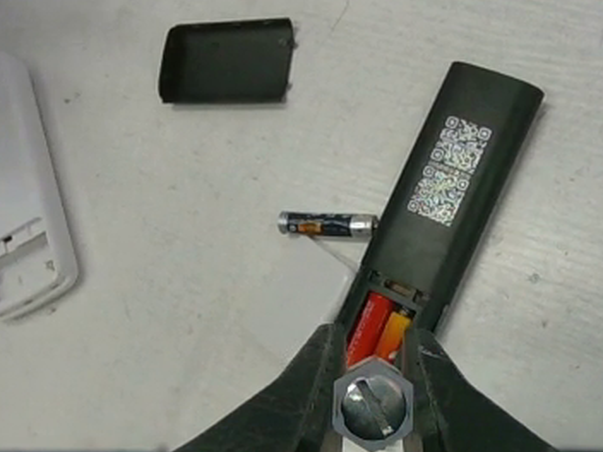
Input: i need the depth for pixel <523, 374>
Output: Approximately 9.4 in.
Input: So how far away from us is the remote control @ <458, 177> in this picture?
Output: Approximately 9.9 in.
Input: Are the camera and pixel <185, 309> separated by more than 20 in? (yes/no)
Output: No.
